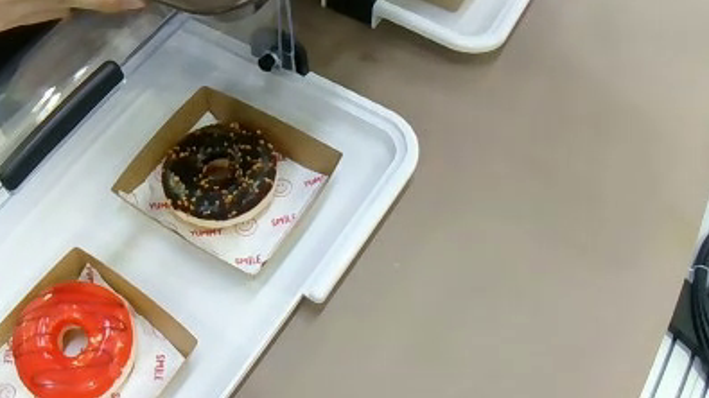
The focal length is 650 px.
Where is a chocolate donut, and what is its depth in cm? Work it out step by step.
Location: (218, 174)
Edge pixels: (162, 174), (275, 174)
Size in pixels = 275 - 162 = 113 px
True size ≈ 9.1 cm
Depth = focal length · true size / size in pixels = 650 · 9.1 / 113 = 52.3 cm
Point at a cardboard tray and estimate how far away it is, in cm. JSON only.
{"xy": [69, 266], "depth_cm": 48.4}
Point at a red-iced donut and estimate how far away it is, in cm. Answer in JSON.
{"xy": [65, 380], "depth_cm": 43.8}
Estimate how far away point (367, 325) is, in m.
0.486
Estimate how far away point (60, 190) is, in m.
0.547
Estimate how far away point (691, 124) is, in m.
0.558
